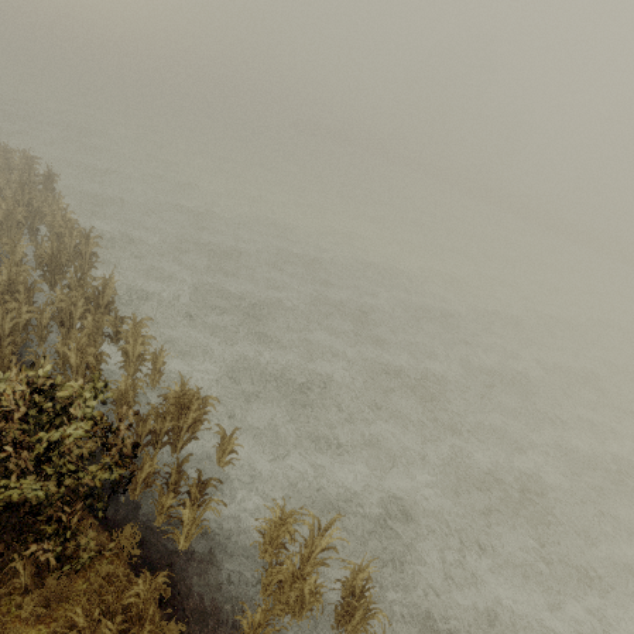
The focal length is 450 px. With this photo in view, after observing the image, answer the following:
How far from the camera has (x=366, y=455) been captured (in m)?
12.6

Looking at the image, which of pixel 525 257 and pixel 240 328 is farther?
pixel 525 257

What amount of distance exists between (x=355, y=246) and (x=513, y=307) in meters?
10.3

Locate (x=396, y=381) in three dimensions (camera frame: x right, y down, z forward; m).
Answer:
(2.82, 2.39, 16.48)

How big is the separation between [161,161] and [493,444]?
2943 cm

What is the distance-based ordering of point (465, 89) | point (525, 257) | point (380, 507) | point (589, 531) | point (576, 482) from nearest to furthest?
1. point (380, 507)
2. point (589, 531)
3. point (576, 482)
4. point (525, 257)
5. point (465, 89)

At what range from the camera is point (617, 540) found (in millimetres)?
12897

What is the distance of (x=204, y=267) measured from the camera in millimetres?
19807

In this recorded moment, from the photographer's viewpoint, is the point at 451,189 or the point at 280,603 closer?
the point at 280,603

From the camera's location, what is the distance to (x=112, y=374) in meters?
12.2

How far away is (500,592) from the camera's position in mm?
10086

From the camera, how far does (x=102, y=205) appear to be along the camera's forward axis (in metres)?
22.5

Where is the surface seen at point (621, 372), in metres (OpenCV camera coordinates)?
(15.71, 2.93, 24.31)

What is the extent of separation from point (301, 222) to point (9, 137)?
18619 mm

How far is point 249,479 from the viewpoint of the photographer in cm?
1055

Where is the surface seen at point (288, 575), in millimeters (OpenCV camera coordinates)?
(-492, 4415, 7407)

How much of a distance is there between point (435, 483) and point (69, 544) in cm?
947

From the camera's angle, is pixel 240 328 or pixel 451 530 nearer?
pixel 451 530

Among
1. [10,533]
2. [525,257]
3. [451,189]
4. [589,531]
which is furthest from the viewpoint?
[451,189]

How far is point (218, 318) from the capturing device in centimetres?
1649
